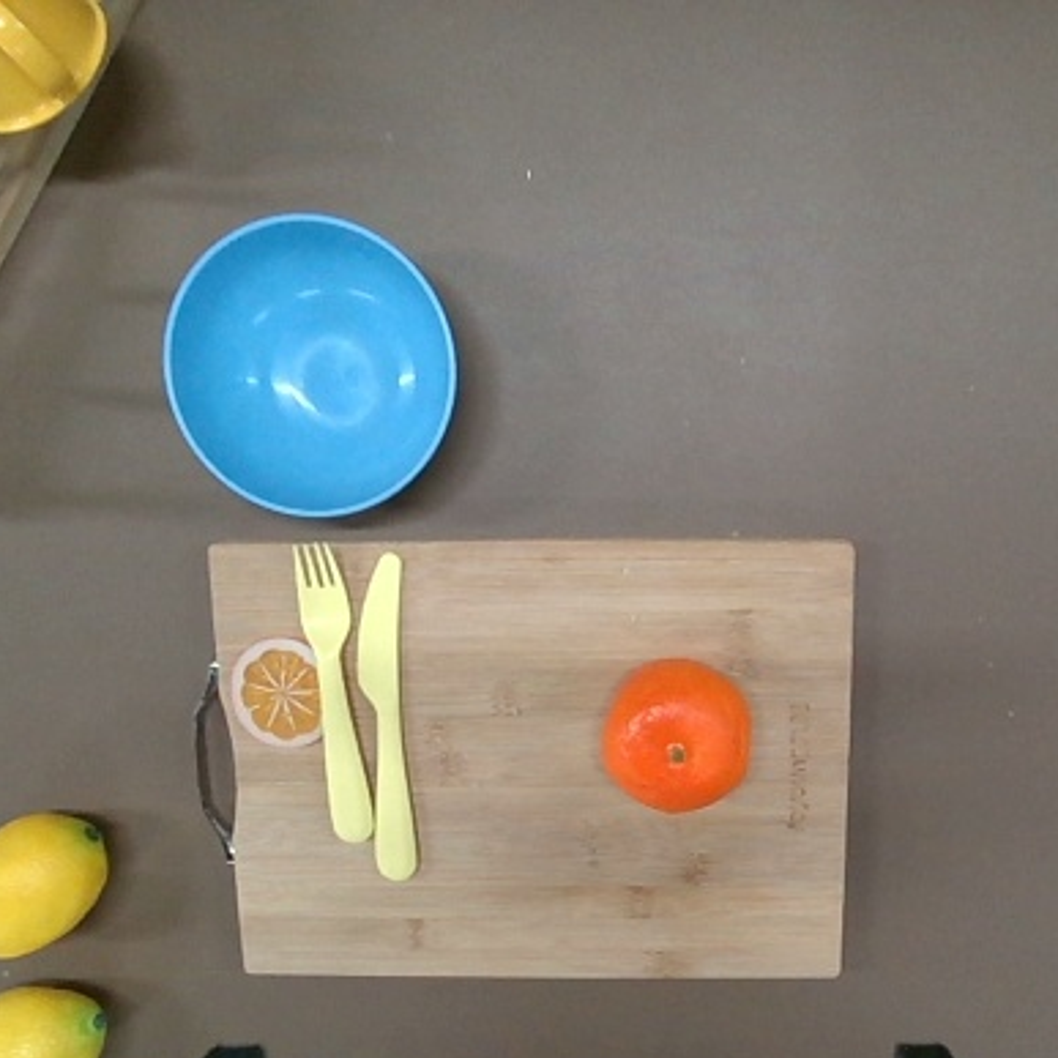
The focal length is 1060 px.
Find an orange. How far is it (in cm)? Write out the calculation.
Location: (676, 744)
Opposite edges: (676, 660), (676, 810)
Size in pixels = 810 - 660 = 150 px
True size ≈ 7.2 cm
Depth = focal length * true size / size in pixels = 1060 * 7.2 / 150 = 50.9 cm
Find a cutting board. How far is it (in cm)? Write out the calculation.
Location: (548, 873)
Opposite edges: (236, 760), (846, 760)
Size in pixels = 846 - 236 = 610 px
True size ≈ 32.2 cm
Depth = focal length * true size / size in pixels = 1060 * 32.2 / 610 = 56.0 cm
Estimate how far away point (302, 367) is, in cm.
52.6
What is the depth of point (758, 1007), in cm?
59.6
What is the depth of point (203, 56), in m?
0.508
